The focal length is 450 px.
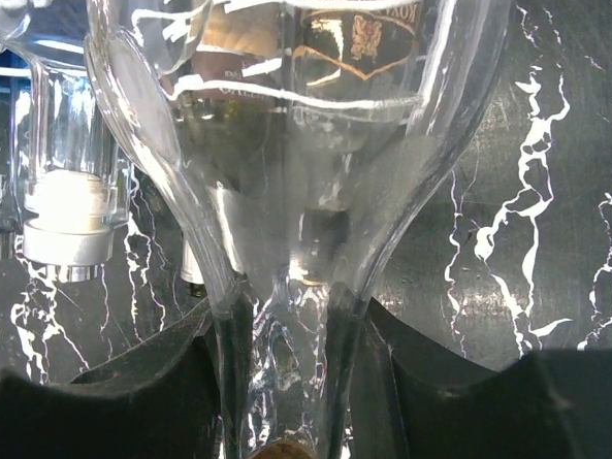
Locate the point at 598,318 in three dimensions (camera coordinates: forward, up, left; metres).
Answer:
(0.269, -0.053, -0.175)

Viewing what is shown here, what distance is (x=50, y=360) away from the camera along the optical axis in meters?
0.387

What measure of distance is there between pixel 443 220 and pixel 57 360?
0.344 m

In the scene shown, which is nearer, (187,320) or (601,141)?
(187,320)

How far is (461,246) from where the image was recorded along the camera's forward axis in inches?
11.19

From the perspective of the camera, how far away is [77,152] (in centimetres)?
17.1

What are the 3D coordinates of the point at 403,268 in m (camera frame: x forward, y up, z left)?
(0.296, -0.026, -0.064)

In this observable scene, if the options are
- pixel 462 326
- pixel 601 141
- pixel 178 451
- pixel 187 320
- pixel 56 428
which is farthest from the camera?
pixel 462 326

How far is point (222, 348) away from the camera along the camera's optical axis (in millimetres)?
105

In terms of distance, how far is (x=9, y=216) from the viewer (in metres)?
0.326

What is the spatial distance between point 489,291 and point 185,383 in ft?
0.821

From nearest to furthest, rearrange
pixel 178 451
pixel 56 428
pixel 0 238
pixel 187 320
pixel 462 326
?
pixel 56 428
pixel 178 451
pixel 187 320
pixel 462 326
pixel 0 238

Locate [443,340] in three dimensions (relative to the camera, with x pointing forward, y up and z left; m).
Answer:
(0.295, -0.073, -0.090)

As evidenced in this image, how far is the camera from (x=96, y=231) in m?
0.174

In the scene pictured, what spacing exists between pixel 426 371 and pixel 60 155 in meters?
0.156

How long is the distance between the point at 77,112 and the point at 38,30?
0.030m

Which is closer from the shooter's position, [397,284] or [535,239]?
[535,239]

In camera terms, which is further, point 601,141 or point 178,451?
point 601,141

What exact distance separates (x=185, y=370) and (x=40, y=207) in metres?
0.122

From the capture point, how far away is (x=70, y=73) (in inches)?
6.44

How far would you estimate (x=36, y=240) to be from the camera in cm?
16.3

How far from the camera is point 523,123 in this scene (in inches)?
10.48

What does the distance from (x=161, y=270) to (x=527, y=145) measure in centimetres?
26.9
